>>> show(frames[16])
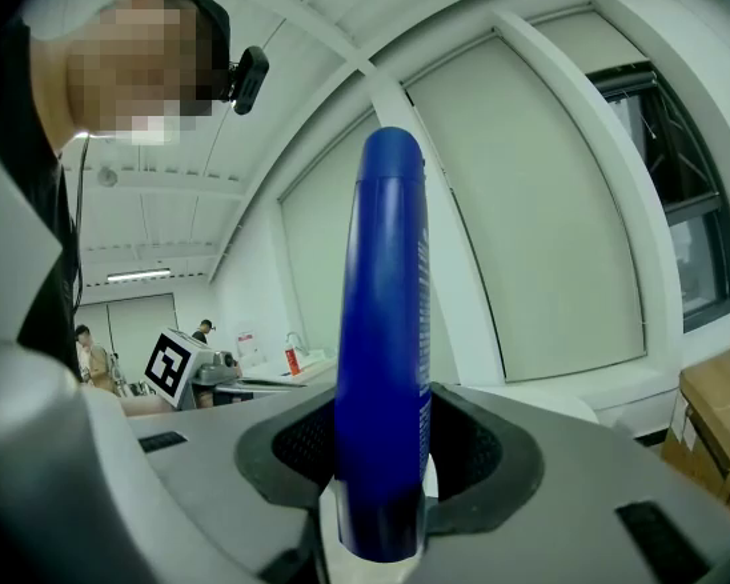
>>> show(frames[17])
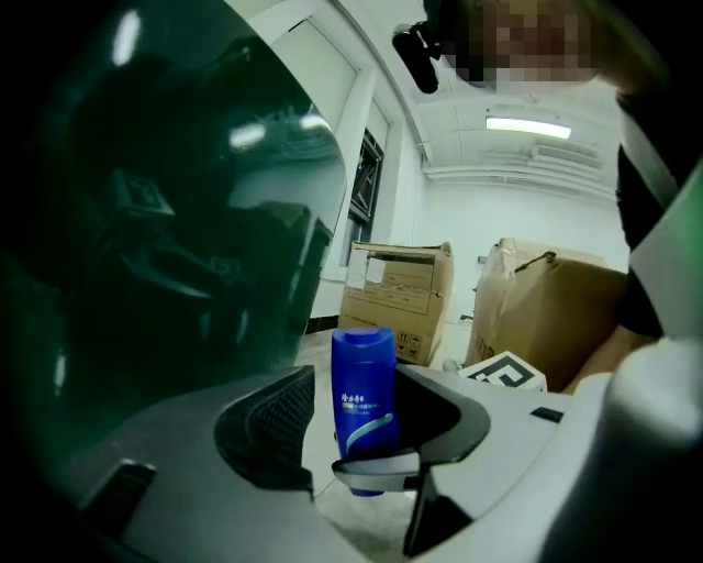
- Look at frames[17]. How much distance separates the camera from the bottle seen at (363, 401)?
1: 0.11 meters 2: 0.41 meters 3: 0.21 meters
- 1
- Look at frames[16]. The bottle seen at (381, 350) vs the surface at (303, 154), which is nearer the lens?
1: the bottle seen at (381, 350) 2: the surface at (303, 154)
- 1
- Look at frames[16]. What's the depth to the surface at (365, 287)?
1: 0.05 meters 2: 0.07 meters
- 2
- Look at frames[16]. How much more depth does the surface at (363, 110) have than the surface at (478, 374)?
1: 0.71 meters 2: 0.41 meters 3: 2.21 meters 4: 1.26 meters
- 2
